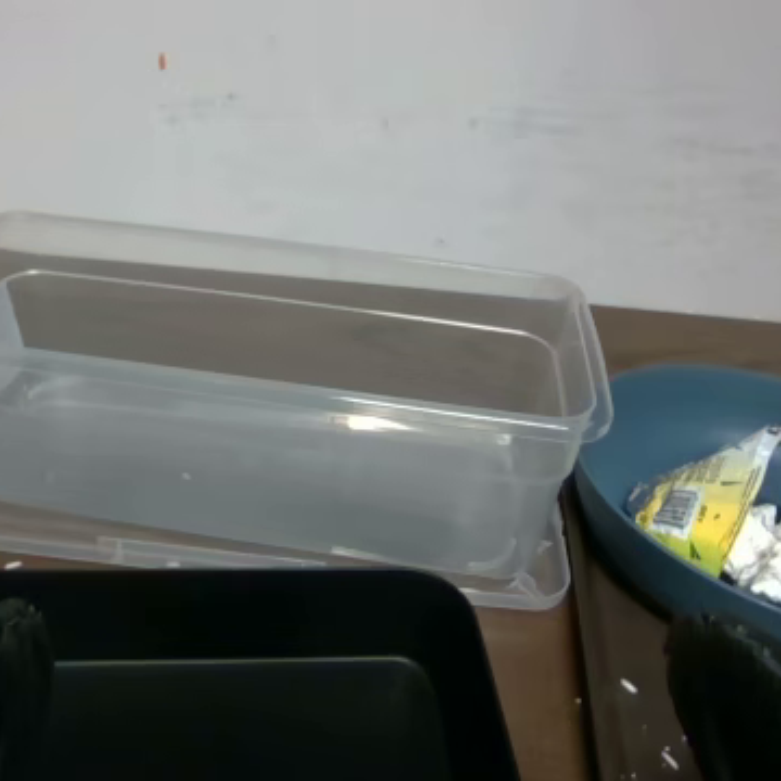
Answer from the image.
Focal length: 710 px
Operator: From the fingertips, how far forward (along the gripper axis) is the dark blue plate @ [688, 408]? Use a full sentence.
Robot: The approach-axis offset between the TCP and the dark blue plate @ [688, 408] is 30.3 cm.
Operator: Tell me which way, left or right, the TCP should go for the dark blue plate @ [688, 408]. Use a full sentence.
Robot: Relative to the end effector, the dark blue plate @ [688, 408] falls on the right.
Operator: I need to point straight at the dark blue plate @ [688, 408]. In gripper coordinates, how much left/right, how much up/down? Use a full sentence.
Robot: The in-plane displacement from the gripper axis to the dark blue plate @ [688, 408] amounts to 19.7 cm right and 12.1 cm down.
